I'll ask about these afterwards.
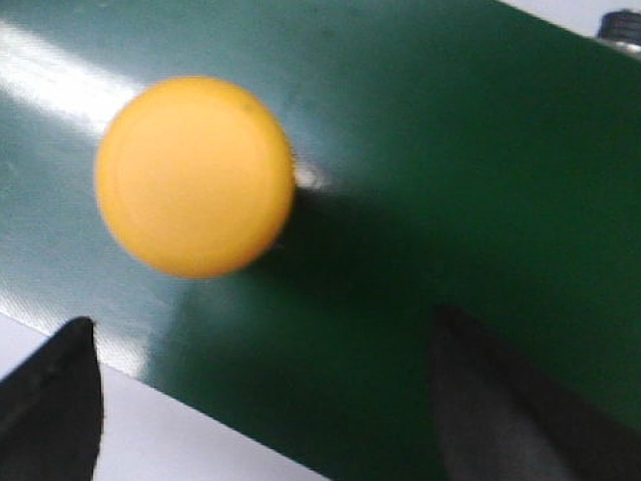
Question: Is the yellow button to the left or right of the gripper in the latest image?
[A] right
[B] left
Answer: B

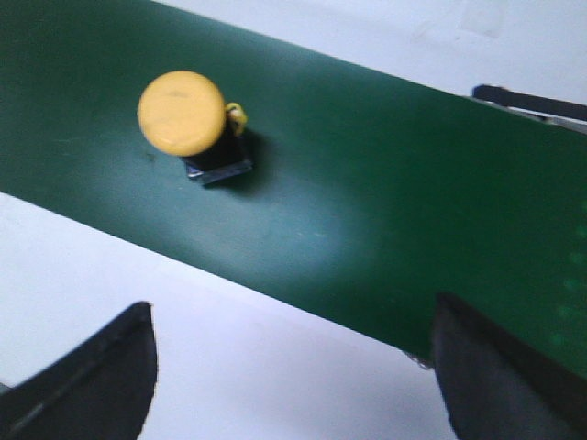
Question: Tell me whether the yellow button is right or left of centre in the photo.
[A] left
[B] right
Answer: A

